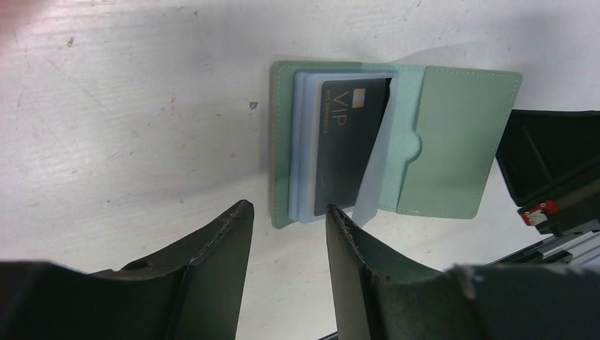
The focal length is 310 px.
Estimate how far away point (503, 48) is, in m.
0.23
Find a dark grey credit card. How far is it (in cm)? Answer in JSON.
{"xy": [353, 98], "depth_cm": 17.6}
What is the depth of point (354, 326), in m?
0.07
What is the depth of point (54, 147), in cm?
14.3
